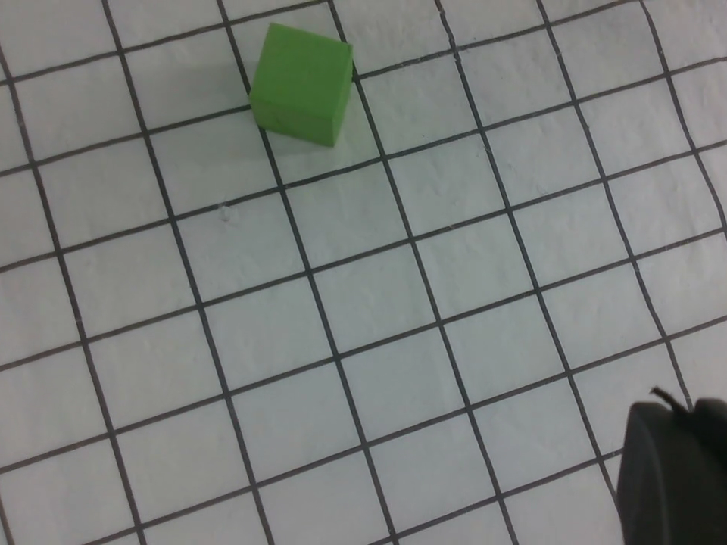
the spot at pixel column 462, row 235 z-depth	312 mm
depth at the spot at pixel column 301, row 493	290 mm
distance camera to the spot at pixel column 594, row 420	299 mm
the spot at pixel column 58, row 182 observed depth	310 mm
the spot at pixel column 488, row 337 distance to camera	304 mm
